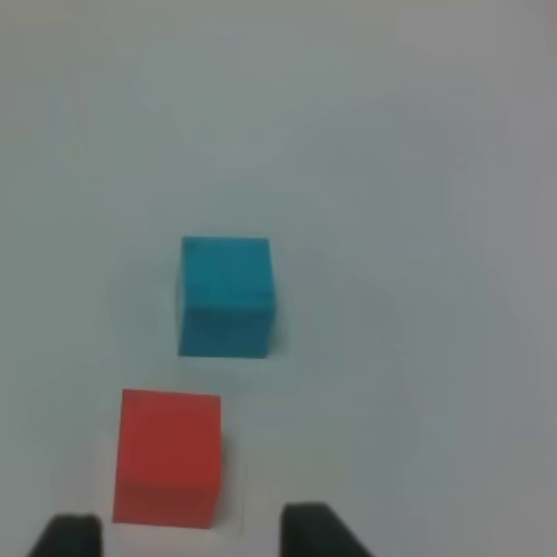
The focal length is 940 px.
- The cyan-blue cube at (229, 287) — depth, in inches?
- 16.3 inches.
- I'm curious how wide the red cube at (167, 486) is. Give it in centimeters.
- 4.0 centimeters.
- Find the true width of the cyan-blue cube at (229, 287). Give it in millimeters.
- 41 millimeters.
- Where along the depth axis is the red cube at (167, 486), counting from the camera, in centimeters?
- 35.9 centimeters.
